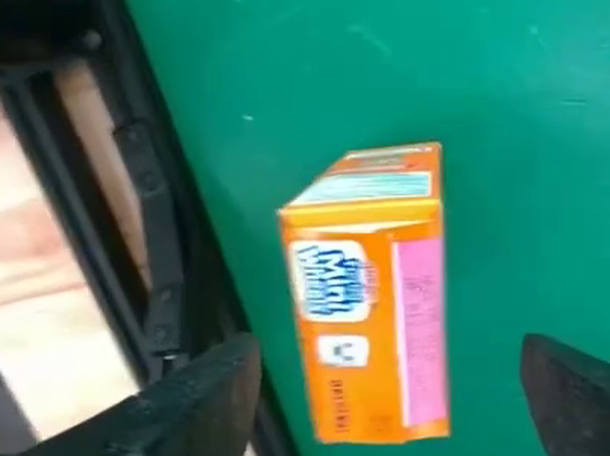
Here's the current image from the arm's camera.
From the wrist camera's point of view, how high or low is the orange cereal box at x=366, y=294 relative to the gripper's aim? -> up by 0.007 meters
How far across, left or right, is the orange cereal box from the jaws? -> left by 0.005 meters
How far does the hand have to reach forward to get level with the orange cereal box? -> approximately 0.017 meters
